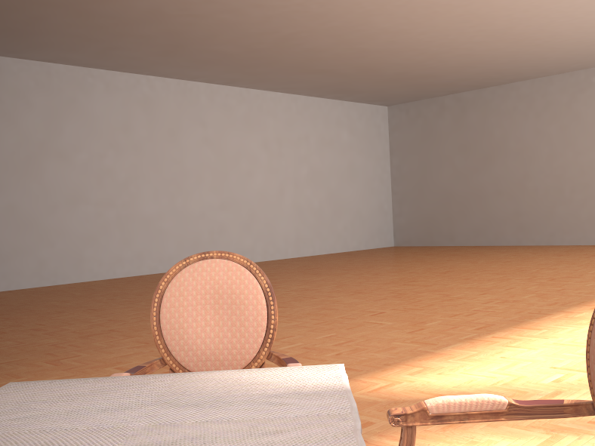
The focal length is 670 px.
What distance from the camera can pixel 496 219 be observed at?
1684cm

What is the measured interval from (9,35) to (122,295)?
4386 mm

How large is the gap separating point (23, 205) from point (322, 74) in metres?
6.55

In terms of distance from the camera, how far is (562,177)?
15587 millimetres

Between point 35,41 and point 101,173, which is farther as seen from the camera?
point 101,173

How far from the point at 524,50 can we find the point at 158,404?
517 inches

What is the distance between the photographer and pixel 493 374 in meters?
4.01

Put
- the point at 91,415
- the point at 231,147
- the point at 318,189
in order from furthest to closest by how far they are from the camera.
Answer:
the point at 318,189
the point at 231,147
the point at 91,415

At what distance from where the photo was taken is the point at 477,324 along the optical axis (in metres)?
5.78

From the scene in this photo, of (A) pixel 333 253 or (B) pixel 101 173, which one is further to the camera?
(A) pixel 333 253

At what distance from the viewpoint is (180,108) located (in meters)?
14.2

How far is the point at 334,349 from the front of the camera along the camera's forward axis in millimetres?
5054

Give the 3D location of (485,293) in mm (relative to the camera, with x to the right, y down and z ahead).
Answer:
(2192, 829, 7739)

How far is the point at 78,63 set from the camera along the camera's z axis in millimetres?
12394

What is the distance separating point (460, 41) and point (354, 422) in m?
11.9

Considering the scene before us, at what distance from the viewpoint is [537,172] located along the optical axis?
16.0 meters

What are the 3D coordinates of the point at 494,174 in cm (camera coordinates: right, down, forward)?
(497, -122, 1685)

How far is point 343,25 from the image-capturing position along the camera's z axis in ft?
35.2

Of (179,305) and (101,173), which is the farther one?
(101,173)

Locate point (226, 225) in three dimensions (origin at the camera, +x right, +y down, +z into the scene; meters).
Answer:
(-1.57, 0.05, 14.97)

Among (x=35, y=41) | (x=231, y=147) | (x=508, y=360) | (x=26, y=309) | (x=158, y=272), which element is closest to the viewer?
(x=508, y=360)

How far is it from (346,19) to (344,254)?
7.32 meters

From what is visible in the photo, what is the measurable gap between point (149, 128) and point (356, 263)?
497 centimetres
